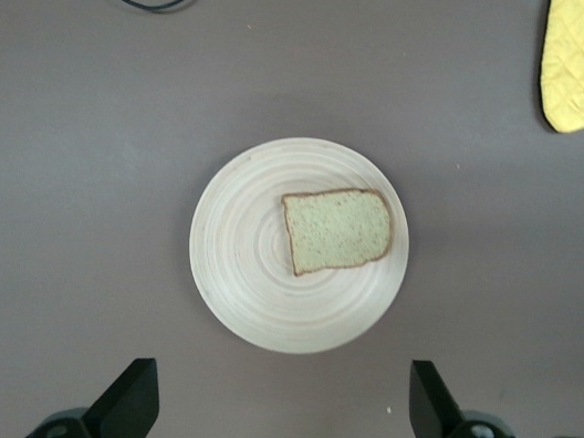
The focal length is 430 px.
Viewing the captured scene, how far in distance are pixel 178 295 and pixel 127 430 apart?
0.518 metres

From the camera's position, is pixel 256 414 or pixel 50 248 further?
pixel 256 414

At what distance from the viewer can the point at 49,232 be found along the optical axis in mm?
608

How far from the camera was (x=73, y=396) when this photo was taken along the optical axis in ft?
2.095

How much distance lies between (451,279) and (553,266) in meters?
0.166

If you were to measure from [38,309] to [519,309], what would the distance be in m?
0.720

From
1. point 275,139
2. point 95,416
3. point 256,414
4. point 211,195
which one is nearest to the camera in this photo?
point 95,416

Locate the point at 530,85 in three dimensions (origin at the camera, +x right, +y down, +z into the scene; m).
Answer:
(0.352, -0.197, 0.615)

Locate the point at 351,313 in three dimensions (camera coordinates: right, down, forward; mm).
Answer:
(85, 136, 610)

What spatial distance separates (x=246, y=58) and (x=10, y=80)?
312 mm

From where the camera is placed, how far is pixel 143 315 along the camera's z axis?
63.1 cm

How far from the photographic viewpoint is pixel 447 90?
611 millimetres

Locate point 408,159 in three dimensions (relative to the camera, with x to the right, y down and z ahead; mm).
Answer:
(171, -87, 623)

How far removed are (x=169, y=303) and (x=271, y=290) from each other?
15.1 centimetres

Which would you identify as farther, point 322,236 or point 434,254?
point 434,254

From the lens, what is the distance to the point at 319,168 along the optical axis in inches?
23.13

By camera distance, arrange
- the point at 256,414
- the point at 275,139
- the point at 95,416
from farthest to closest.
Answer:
the point at 256,414 → the point at 275,139 → the point at 95,416

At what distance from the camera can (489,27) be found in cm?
60.2

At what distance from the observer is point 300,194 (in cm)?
60.2

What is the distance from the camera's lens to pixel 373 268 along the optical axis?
23.65 inches

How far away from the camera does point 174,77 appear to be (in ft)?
1.944

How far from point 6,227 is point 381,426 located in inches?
24.67
